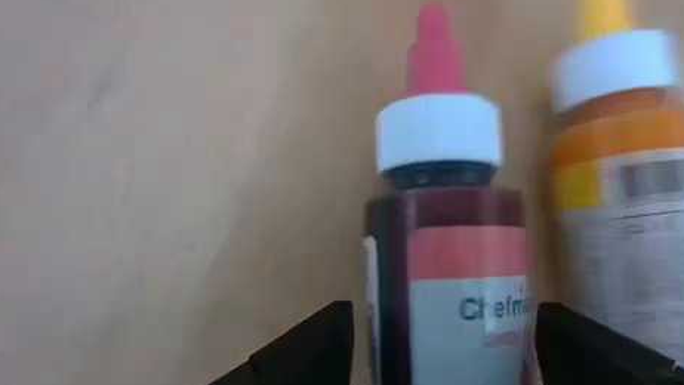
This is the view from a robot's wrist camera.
- Along the approach axis only, how far from the fingertips to the orange bottle?
- 0.009 m
- Left or right: which way must the jaws travel to line up with the orange bottle?
[a] right
[b] left
- [a] right
- Please tell me how far I should go up or down in the gripper's frame to center on the orange bottle.
[a] up by 0.026 m
[b] down by 0.026 m
- [a] up by 0.026 m
